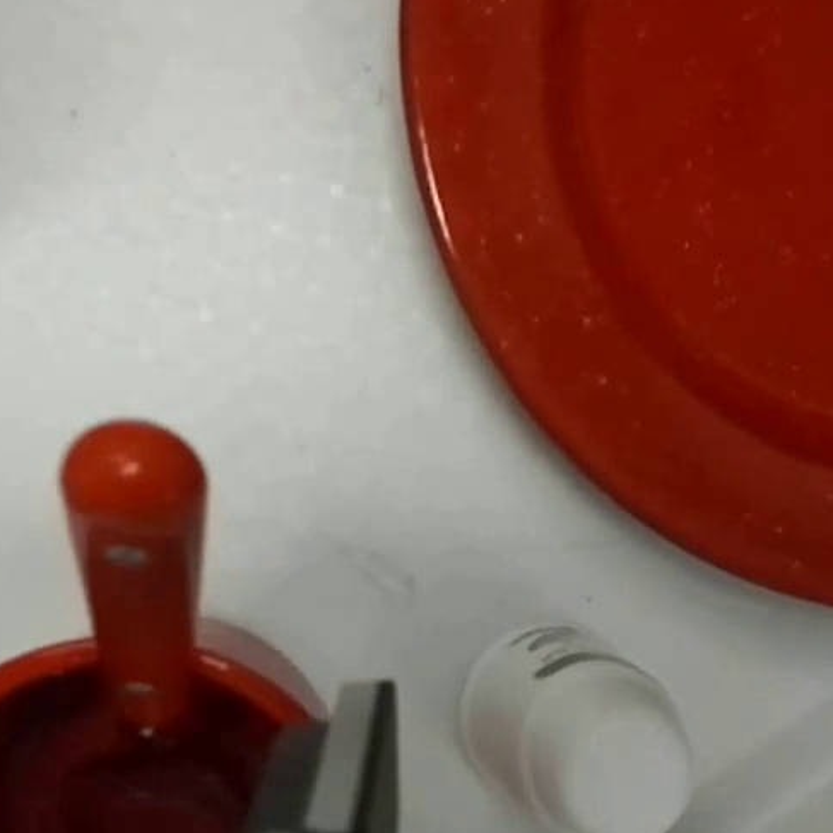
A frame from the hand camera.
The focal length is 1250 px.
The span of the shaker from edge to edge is 3.9 centimetres.
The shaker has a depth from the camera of 25.4 centimetres.
